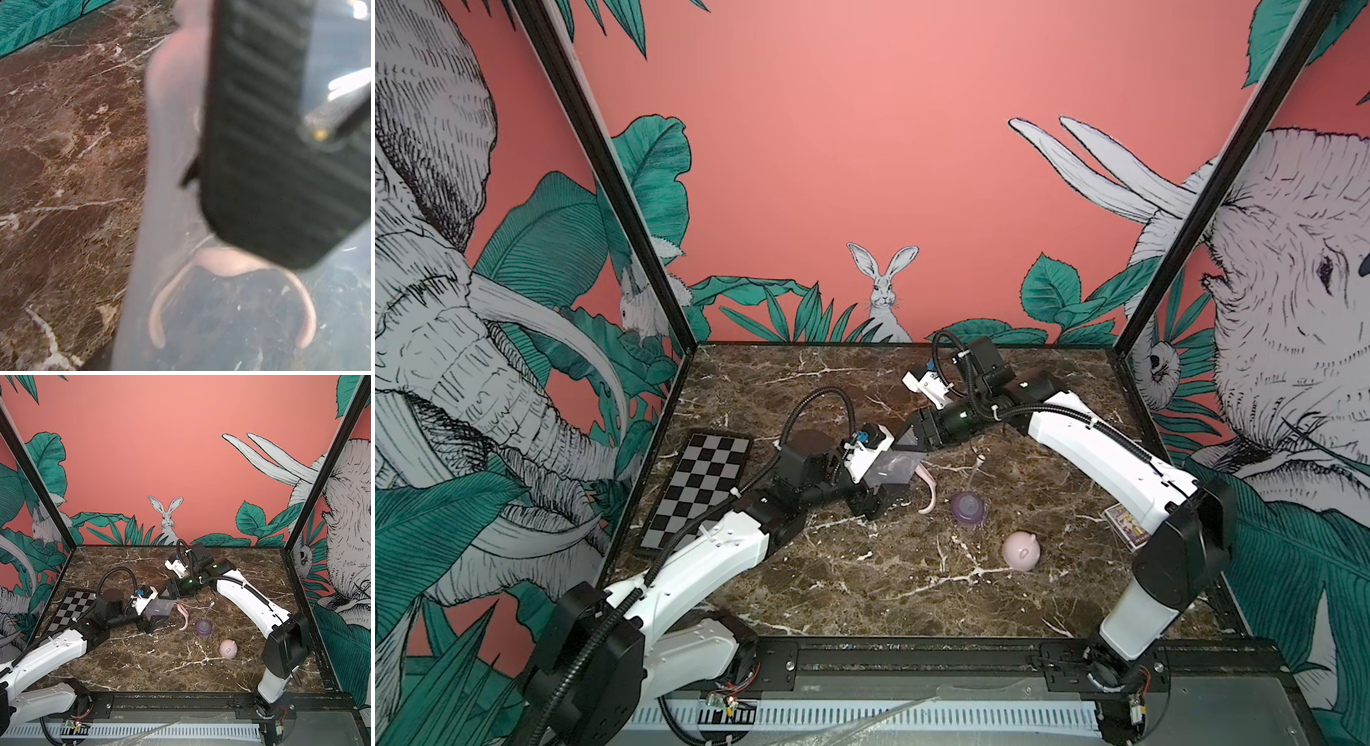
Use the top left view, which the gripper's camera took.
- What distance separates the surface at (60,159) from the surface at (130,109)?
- ~8.9 centimetres
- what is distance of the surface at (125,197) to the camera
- ~35.6 centimetres
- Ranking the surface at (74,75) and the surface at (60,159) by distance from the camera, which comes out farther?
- the surface at (74,75)
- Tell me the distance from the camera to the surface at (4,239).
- ~34.9 centimetres
